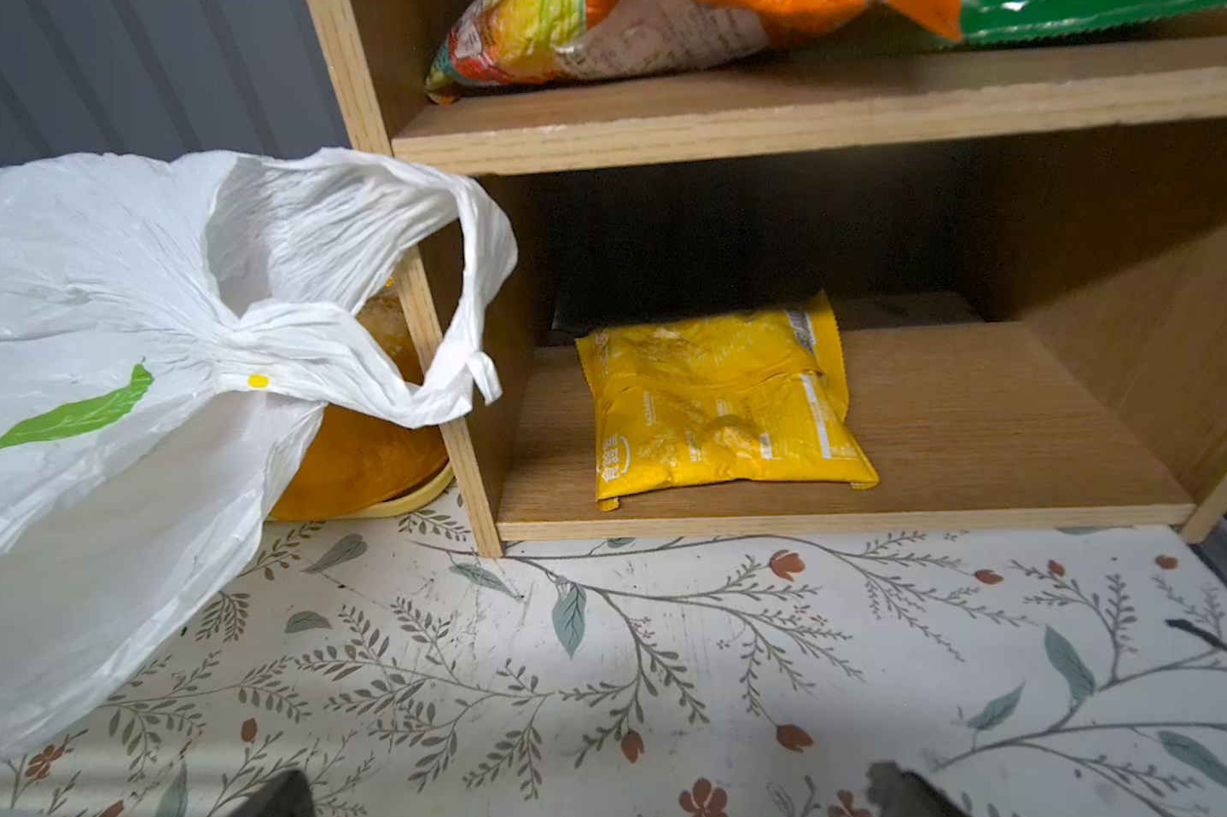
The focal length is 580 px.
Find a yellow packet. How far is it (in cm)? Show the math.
Position in the image: (723, 397)
Edge pixels: (596, 423), (848, 390)
Span in the image = sqrt((848 - 596)^2 + (423 - 390)^2) = 254 px
Actual span ≈ 13.0 cm
Distance from the camera = focal length * actual span / span in the image = 580 * 13.0 / 254 = 29.7 cm
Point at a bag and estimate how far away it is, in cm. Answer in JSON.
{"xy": [57, 327], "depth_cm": 23.3}
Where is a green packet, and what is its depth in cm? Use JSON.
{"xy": [1047, 10], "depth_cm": 17.4}
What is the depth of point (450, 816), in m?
0.198
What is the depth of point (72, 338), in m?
0.230
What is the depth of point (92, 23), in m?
0.369
